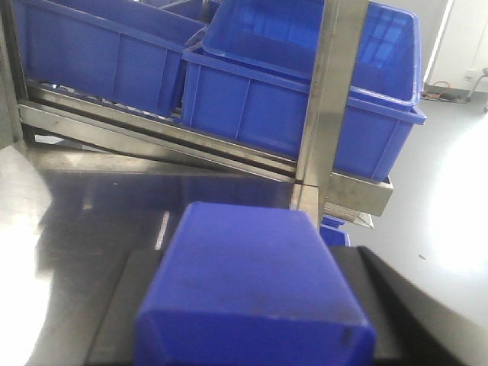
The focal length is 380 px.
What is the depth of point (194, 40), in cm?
80.4
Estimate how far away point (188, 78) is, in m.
0.739
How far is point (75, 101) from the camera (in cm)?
76.6
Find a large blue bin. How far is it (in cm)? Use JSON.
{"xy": [249, 290], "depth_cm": 7.4}
